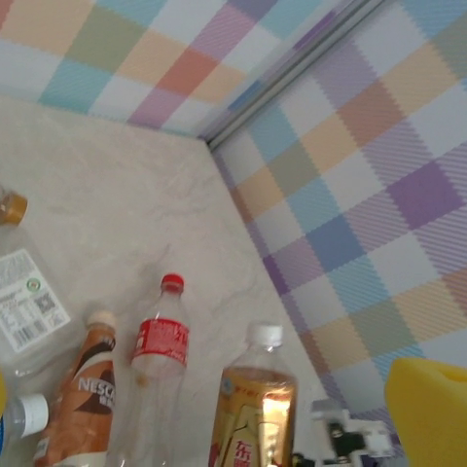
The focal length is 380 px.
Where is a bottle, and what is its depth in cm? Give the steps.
Pixel: (256, 411)
Edges: (220, 392), (296, 400)
Apparent span = √((296 − 220)² + (400 − 392)²) = 76 px
Actual span ≈ 6.3 cm
Distance from the camera = focal length × actual span ÷ apparent span = 380 × 6.3 ÷ 76 = 31.5 cm
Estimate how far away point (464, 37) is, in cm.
59.5
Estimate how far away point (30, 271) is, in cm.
36.2
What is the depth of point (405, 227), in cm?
66.4
